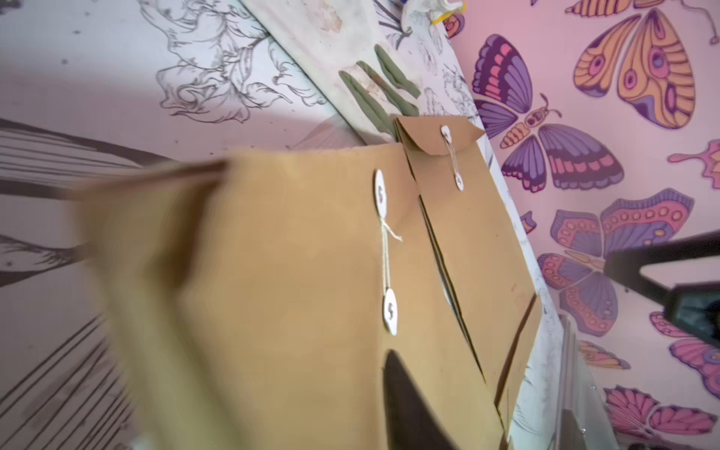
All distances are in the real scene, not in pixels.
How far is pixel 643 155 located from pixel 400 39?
0.44m

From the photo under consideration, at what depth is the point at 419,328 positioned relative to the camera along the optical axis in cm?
19.5

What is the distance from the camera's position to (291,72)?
0.652 ft

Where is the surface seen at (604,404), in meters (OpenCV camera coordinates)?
(0.575, 0.386, 0.567)

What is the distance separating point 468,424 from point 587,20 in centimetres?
57.1

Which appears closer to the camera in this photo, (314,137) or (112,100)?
(112,100)

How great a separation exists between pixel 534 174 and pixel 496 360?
38.3 centimetres

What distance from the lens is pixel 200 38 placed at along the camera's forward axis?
0.15 meters

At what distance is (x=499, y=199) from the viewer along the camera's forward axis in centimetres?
45.2

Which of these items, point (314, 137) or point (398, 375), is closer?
point (398, 375)

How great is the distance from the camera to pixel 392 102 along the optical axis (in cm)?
27.3

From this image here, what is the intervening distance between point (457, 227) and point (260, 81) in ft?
0.82

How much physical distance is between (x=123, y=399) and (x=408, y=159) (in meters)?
0.25

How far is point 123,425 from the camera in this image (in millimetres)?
97

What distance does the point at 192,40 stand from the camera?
5.99 inches

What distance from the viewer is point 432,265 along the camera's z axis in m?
0.24

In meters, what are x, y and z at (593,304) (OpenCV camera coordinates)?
(0.506, 0.161, 0.520)

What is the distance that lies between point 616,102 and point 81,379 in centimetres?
66.6

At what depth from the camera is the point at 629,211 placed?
0.44 m

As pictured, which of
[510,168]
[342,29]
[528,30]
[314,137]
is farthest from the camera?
[510,168]

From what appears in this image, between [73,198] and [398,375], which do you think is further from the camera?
[73,198]

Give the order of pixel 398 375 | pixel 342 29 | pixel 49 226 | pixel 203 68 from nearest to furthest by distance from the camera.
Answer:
1. pixel 398 375
2. pixel 49 226
3. pixel 203 68
4. pixel 342 29

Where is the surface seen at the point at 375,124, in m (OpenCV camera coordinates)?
(0.026, -0.087, 0.245)
